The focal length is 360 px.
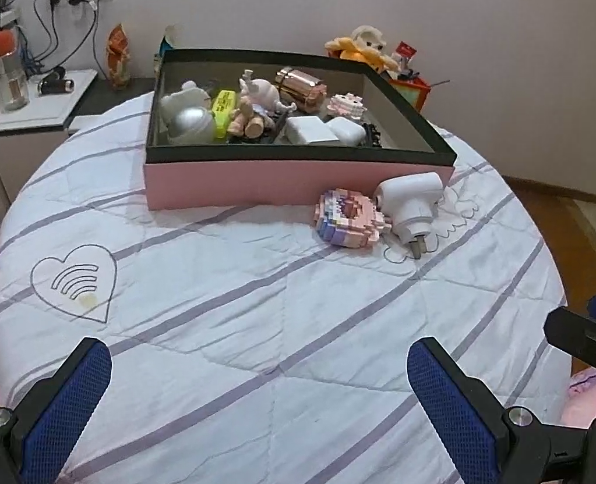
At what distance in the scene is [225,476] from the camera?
15.7cm

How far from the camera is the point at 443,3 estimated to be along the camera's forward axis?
3.608 feet

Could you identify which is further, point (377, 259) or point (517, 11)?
point (517, 11)

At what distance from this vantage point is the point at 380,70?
1.043 meters

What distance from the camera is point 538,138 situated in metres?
1.695

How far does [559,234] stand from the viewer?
5.787 feet

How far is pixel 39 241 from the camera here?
22.3 cm

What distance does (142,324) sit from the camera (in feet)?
0.672

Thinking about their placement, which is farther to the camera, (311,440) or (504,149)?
(504,149)

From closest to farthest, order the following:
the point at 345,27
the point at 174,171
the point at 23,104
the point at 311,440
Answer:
the point at 311,440
the point at 174,171
the point at 23,104
the point at 345,27

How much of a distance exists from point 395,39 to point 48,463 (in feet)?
4.871

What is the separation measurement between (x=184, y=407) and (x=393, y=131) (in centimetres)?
37.9

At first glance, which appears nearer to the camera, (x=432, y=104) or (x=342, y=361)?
(x=342, y=361)

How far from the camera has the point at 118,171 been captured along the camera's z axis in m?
0.293

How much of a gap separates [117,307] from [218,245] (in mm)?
88

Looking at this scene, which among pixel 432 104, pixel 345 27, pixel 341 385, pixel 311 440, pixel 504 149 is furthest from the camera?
pixel 504 149

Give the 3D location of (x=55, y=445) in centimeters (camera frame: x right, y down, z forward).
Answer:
(-5.8, 5.1, 6.3)

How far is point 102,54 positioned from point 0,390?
4.088ft

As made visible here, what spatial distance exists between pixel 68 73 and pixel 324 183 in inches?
47.89

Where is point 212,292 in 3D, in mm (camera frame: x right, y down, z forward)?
(-56, 34, 234)

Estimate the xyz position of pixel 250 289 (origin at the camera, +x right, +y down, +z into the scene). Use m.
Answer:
(-0.032, 0.033, 0.243)

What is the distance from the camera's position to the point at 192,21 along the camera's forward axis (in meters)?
1.016

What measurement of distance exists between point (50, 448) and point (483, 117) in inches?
74.76
